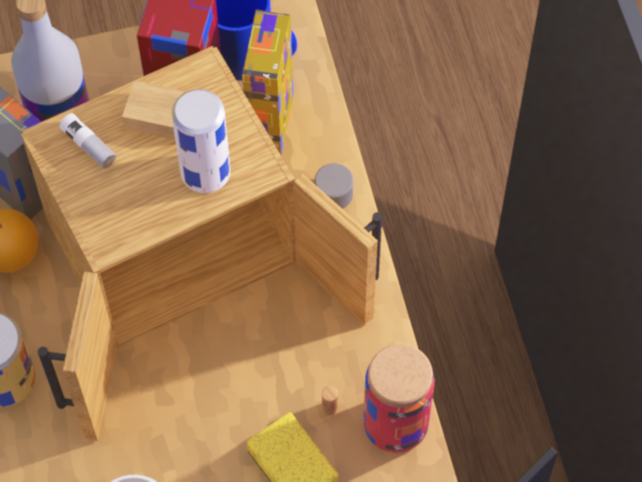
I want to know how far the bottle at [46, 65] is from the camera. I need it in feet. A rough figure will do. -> 7 feet
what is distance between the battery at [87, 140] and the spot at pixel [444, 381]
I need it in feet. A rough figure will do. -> 4 feet
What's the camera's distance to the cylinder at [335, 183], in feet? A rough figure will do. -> 7 feet
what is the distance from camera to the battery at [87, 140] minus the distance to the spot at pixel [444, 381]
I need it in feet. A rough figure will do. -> -4 feet
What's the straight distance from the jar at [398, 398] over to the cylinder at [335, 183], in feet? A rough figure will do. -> 1 foot
